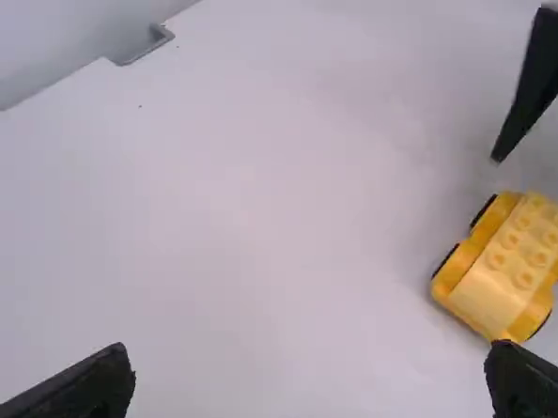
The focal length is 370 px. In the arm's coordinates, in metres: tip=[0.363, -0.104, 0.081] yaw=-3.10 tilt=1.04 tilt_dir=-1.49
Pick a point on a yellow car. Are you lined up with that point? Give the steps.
Yellow car: pixel (524, 244)
Where the gripper would land if lowered vertically: (323, 417)
Gap right in the image ≈ 0.113 m
Gap up in the image ≈ 0.078 m
Image right, in the arm's axes = (cos(yaw), sin(yaw)) = (cos(-3.10), sin(-3.10)) = (-0.999, -0.042)
Image up, in the arm's axes = (-sin(yaw), cos(yaw)) = (0.042, -0.999)
Move = gap right × image right + gap up × image up = 0.113 × (-0.999, -0.042) + 0.078 × (0.042, -0.999) = (-0.110, -0.083) m
Target = tip + move = (0.363, -0.104) + (-0.110, -0.083) = (0.253, -0.187) m
Distance to move = √((-0.110)² + (-0.083)²) = 0.138 m
Lined up (within 0.02 m)? 0.138 ≥ 0.02, so no
